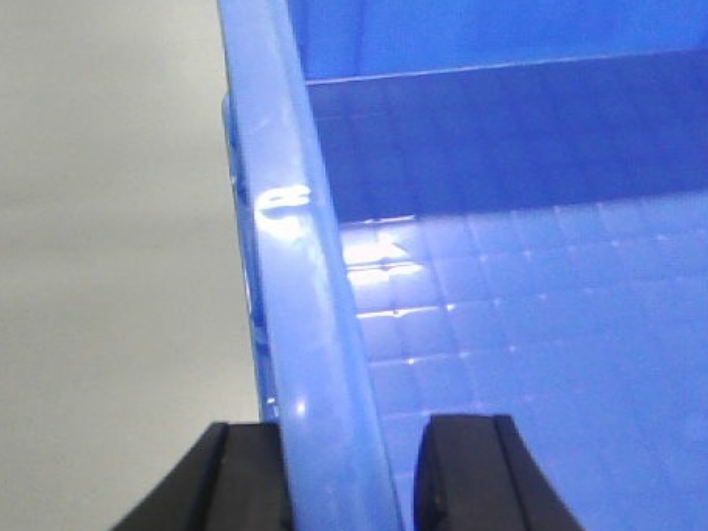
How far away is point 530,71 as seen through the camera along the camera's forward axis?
393 millimetres

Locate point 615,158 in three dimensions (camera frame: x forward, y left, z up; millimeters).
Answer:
(363, -126, 52)

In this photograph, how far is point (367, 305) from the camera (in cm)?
30.9

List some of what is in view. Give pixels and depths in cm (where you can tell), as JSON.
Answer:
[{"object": "grey floor", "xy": [25, 219]}, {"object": "blue bin", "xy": [566, 298], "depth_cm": 31.8}]

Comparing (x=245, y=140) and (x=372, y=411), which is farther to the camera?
(x=245, y=140)

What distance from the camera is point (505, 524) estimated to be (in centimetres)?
8.6

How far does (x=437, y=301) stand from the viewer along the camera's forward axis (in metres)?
0.311

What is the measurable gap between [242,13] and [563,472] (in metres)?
0.193

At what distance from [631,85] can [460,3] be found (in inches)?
4.21

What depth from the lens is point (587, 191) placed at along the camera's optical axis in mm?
352

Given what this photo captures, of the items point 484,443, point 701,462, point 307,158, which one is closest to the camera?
point 484,443

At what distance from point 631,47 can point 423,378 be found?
0.748ft

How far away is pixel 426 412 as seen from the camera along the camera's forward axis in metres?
0.282

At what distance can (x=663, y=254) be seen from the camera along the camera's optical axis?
13.17 inches

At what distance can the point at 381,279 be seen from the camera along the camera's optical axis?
0.317 metres

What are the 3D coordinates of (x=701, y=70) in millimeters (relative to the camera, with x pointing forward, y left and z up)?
(402, -185, 104)

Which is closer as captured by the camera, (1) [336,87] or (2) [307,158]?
(2) [307,158]

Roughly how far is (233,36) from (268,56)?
0.013 meters
